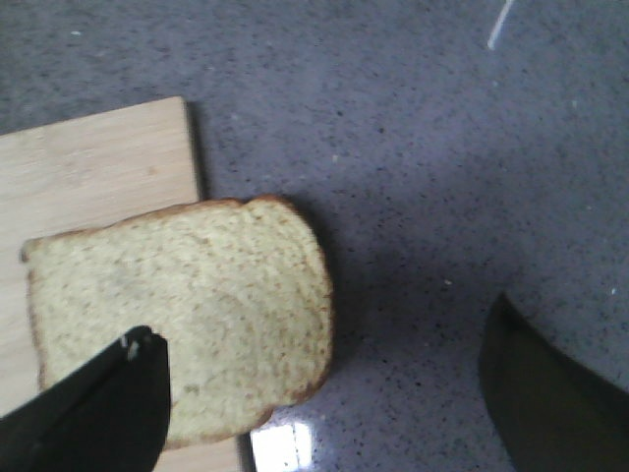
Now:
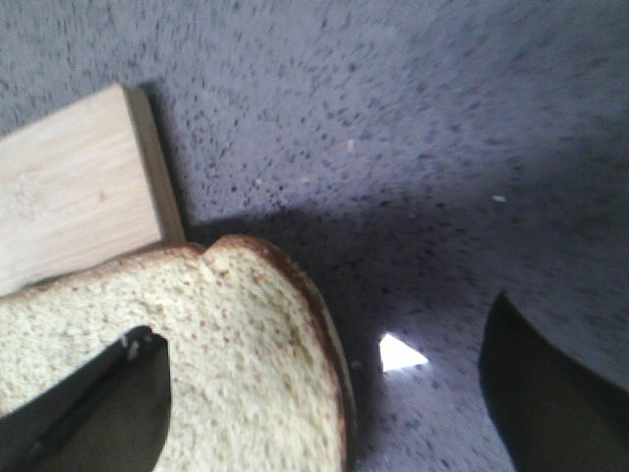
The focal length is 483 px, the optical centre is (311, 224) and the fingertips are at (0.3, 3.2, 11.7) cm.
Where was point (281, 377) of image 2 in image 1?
[294, 284]
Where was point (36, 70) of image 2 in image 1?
[91, 81]
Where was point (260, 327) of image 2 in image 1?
[282, 253]
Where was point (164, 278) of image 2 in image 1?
[214, 219]
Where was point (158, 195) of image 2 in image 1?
[197, 175]
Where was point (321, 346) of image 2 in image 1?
[323, 264]
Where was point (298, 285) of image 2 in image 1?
[311, 226]
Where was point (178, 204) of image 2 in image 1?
[203, 187]
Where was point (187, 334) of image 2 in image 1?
[227, 258]
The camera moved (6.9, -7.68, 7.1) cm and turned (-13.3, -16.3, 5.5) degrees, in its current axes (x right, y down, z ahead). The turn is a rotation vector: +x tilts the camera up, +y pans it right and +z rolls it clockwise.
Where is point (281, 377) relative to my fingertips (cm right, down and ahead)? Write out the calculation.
Match in image 1: (294, 284)
Lens distortion: small
Corrected for the turn = (294, 284) rotated by (13.3, 16.3, -5.5) degrees = (435, 165)
Parallax in y = 165 - 377 = -212 px
Pixels from centre = 165 - 224 = -59 px
Depth = (focal length * move down - pixels from centre * move ahead) / parallax = (483 * (-7.68) - (-59) * 7.1) / (-212) = (-3709.44 - (-418.9)) / (-212) = -3290.54 / (-212) = 15.5 cm
Right of the camera = (x - centre x) * depth / focal length = (281 - 311) * 15.5 / 483 = -1.0 cm
Down from the camera = (y - centre y) * depth / focal length = (377 - 224) * 15.5 / 483 = 4.9 cm
Offset = (right, down, depth) - fingertips = (-1.0, 4.9, 15.5) - (0.3, 3.2, 11.7) = (-1.3, 1.7, 3.8) cm
Between the fingers? no
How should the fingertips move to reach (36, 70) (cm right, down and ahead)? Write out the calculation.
Match in image 1: (91, 81)
Lens distortion: small
Corrected for the turn = (91, 81) rotated by (13.3, 16.3, -5.5) degrees = (212, -17)
Parallax in x = 212 - 36 = 176 px
Pixels from centre = 212 - 311 = -99 px
Depth = (focal length * move right - pixels from centre * move ahead) / parallax = (483 * 6.9 - (-99) * 7.1) / 176 = (3332.7 - (-702.9)) / 176 = 4035.6 / 176 = 22.9 cm
Right of the camera: about -12.9 cm
Down from the camera: about -7.2 cm
Offset = (right, down, depth) - fingertips = (-12.9, -7.2, 22.9) - (0.3, 3.2, 11.7) = (-13.2, -10.4, 11.2) cm
Between the fingers? no
